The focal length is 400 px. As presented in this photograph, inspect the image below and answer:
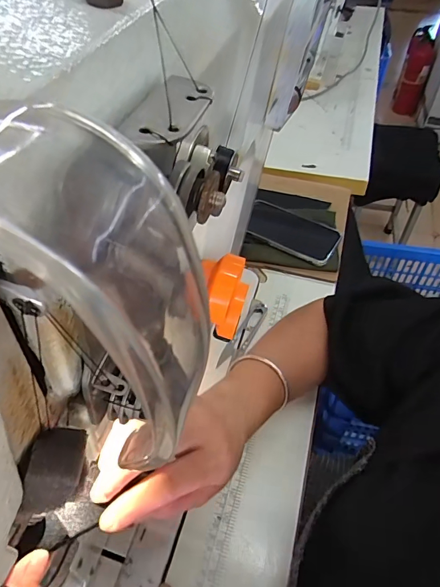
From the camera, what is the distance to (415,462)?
28.9cm

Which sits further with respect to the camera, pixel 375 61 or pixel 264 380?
pixel 375 61

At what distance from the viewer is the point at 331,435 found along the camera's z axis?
84.2cm

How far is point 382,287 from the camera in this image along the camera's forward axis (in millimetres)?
434

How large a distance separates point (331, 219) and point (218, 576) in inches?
20.59

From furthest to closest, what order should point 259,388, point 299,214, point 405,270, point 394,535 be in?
point 405,270 → point 299,214 → point 259,388 → point 394,535

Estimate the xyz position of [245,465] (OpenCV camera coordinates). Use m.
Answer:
(0.028, 0.189, 0.438)

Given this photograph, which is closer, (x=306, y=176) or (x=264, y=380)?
(x=264, y=380)

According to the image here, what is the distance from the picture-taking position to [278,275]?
61.9cm

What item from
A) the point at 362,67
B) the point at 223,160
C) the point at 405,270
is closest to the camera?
the point at 223,160

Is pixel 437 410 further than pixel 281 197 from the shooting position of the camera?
No

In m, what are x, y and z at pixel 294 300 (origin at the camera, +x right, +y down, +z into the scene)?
(0.111, 0.011, 0.590)

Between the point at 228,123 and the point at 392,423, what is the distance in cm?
26.7

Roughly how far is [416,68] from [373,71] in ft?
5.072

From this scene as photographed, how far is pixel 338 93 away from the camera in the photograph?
1041mm

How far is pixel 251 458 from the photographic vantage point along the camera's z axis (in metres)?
0.443

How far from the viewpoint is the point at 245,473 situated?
0.432 meters

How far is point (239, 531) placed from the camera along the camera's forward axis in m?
0.394

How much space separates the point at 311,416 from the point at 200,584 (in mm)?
202

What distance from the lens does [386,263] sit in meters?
0.962

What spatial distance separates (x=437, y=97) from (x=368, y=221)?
2.698 feet

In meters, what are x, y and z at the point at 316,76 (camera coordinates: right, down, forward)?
(0.261, -0.587, 1.081)

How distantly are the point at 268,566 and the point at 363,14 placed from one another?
1.696 metres
